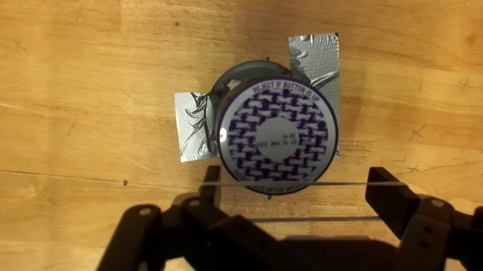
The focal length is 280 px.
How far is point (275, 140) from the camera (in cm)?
13.9
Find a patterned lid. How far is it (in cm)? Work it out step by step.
Pixel: (277, 127)
Edge pixels: (218, 143), (337, 128)
Size in pixels = √((337 - 218)² + (143 - 128)²) = 120 px
Real size ≈ 6.0 cm
Distance from the camera = focal length · real size / size in pixels = 280 · 6.0 / 120 = 14.0 cm
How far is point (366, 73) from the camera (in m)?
0.27
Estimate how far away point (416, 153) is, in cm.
28.5
